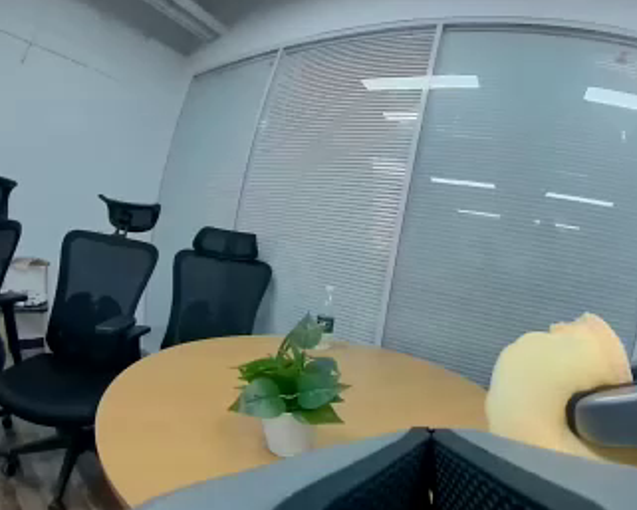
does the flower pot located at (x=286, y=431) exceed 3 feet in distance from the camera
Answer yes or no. No
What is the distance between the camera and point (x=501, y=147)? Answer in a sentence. Point (x=501, y=147) appears at a camera distance of 4 feet.
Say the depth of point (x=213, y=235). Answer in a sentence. The image puts point (x=213, y=235) at a depth of 6 feet.
